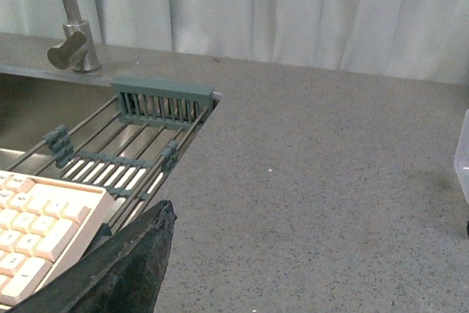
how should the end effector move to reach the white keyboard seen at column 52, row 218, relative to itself It needs 8.6 inches left, 5.8 inches down and 6.4 inches forward.
